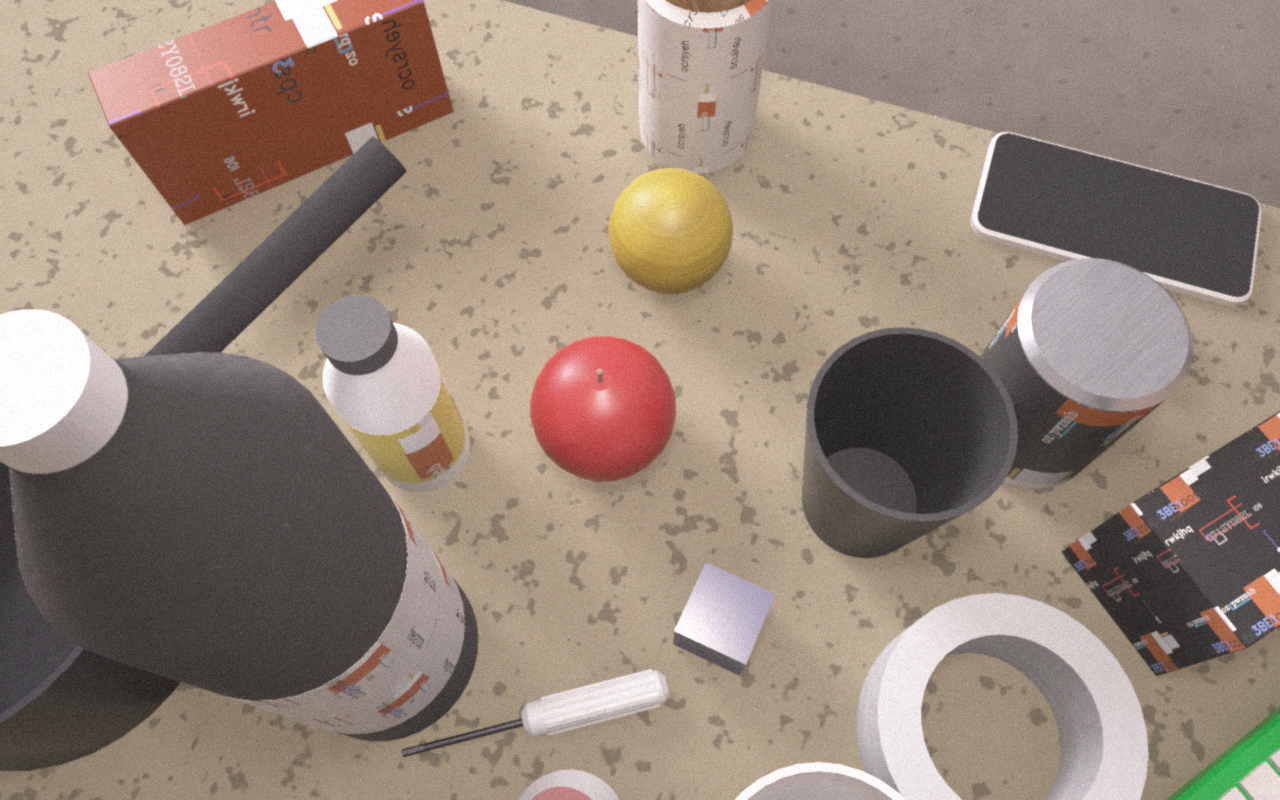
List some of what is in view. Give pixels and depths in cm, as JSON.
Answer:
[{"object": "phone", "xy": [1119, 217], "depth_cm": 56.8}, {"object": "ball", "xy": [670, 231], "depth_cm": 50.5}]

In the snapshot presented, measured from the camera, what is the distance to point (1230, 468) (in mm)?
432

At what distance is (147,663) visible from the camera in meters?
0.254

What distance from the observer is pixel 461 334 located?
55.2 cm

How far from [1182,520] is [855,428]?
0.149 metres

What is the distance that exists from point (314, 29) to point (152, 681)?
13.09 inches

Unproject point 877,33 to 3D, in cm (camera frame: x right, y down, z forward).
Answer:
(21.8, -33.7, 91.9)

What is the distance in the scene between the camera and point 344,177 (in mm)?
447

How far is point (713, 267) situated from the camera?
1.718 feet

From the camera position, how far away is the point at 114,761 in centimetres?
46.4

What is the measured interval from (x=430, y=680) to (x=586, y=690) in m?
0.081

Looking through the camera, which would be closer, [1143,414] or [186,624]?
[186,624]

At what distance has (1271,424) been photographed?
1.442ft

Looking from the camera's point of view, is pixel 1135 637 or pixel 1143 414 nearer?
pixel 1143 414

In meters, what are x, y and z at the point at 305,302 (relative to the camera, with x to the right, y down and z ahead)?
(-0.187, -0.055, 0.560)

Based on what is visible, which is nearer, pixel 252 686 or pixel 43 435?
pixel 43 435

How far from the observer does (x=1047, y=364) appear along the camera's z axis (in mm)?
420

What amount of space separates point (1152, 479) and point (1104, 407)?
0.419ft
